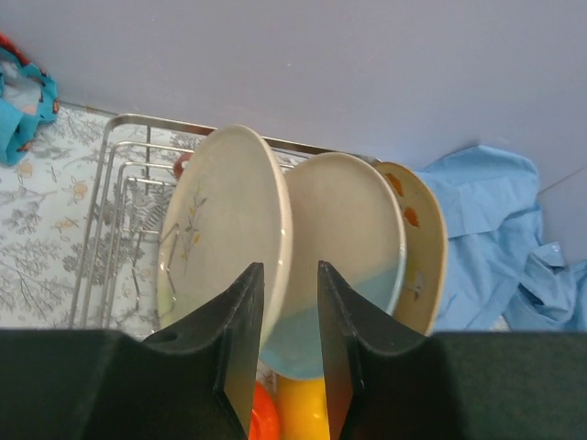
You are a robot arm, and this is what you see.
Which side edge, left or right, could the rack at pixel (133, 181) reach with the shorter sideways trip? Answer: Left
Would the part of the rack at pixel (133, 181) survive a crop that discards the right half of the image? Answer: Yes
